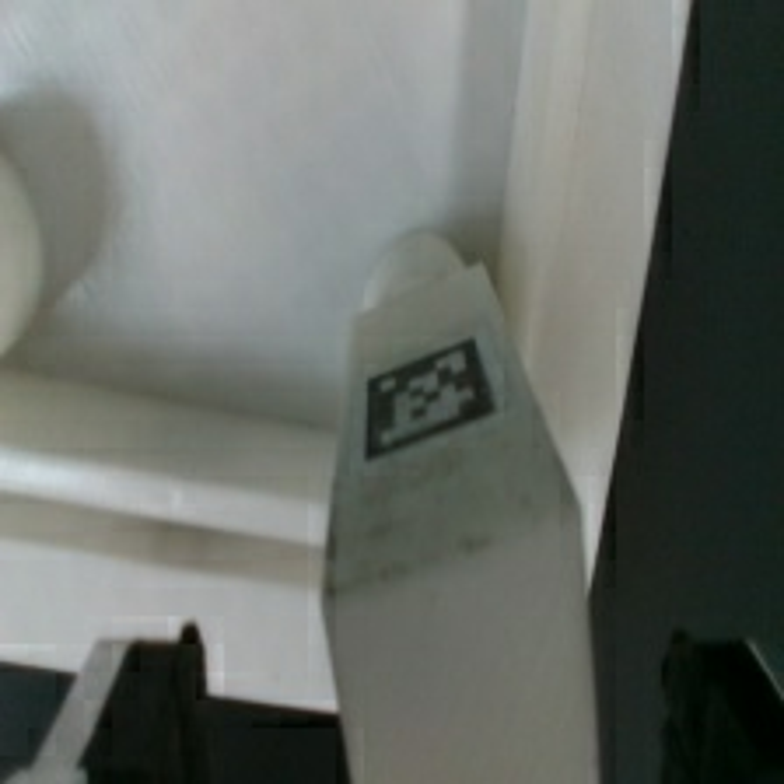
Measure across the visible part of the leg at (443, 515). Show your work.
Real size ≈ 3.2 cm
Edge pixels: (331, 523), (579, 507)
Size in the image = √((579 − 331)² + (523 − 507)²) = 249 px
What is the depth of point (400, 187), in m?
0.148
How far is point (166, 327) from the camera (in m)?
0.153
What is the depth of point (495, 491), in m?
0.071
